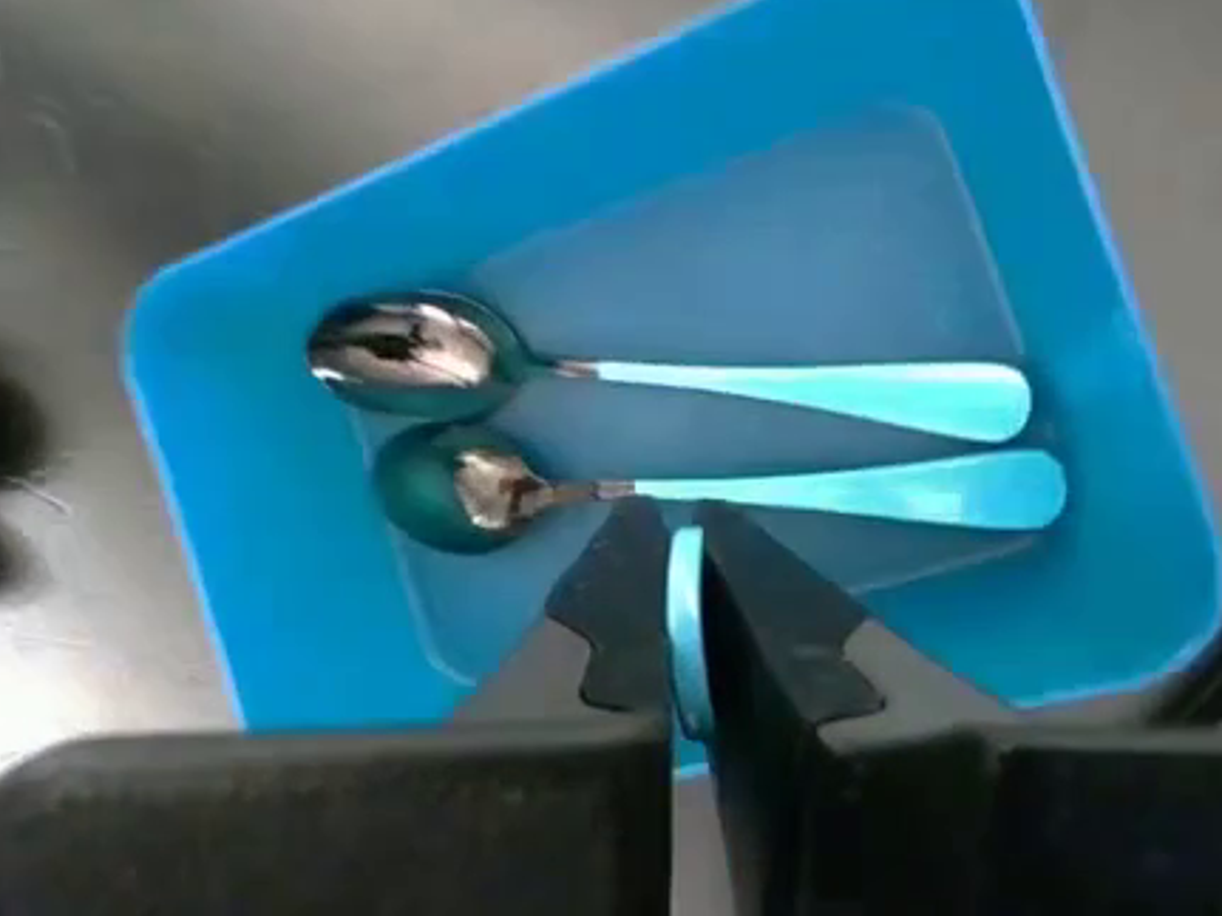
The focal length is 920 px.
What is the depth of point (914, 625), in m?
0.208
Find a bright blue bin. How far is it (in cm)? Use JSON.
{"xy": [795, 194], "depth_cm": 22.5}
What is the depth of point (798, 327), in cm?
22.6
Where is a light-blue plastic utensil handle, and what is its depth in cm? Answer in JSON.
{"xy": [982, 492], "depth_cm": 21.1}
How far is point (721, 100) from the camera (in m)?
0.196
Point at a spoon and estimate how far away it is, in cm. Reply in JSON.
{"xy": [415, 353], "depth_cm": 22.6}
